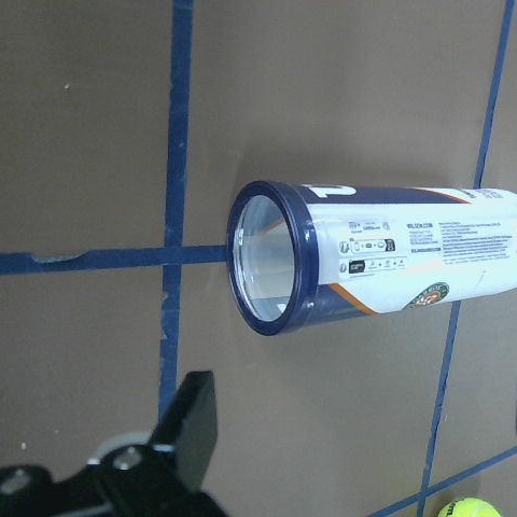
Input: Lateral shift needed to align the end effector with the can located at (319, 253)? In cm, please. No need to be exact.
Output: That's 2 cm to the left.
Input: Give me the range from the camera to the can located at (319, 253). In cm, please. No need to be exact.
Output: Its depth is about 23 cm.
